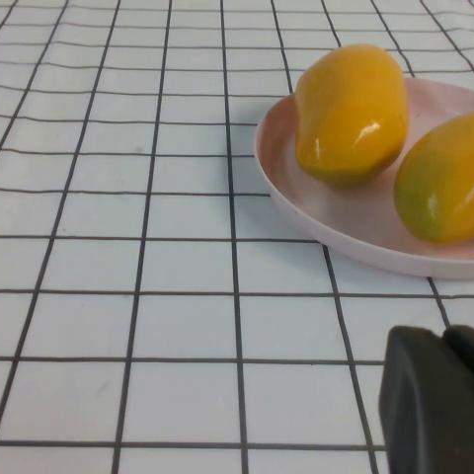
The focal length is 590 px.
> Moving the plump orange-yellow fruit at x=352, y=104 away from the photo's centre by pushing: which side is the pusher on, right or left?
Left.
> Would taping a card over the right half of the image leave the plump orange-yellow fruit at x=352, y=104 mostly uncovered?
No.
